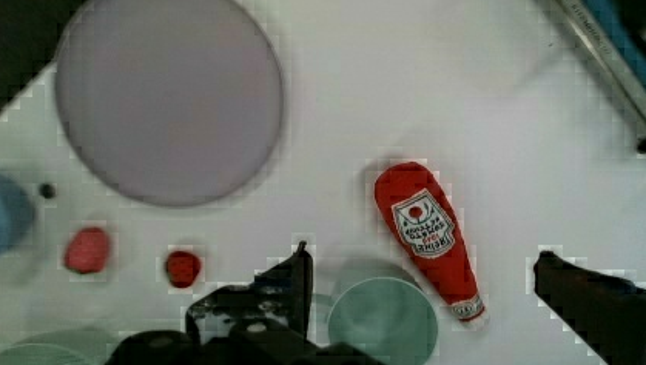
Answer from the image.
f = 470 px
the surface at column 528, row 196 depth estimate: 536mm
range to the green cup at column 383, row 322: 538mm
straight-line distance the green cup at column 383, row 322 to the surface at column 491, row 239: 154mm
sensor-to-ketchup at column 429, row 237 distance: 492mm
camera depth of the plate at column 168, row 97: 507mm
